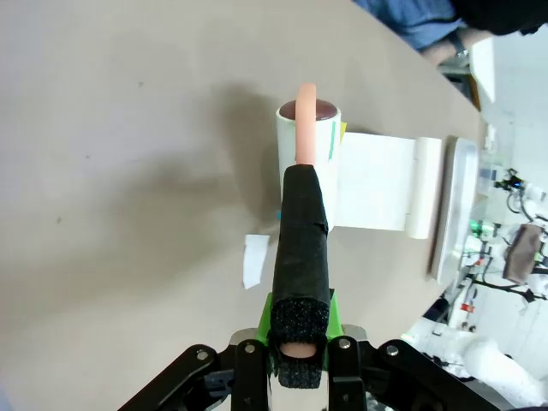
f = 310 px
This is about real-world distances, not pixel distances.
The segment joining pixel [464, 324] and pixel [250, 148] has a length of 266.3 centimetres.
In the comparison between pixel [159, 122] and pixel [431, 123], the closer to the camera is pixel [159, 122].
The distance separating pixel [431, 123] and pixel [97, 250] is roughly 57.3 centimetres.
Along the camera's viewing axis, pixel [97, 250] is 17.5 centimetres out.
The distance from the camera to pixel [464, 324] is 212.5 centimetres.
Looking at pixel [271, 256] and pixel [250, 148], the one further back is pixel [271, 256].
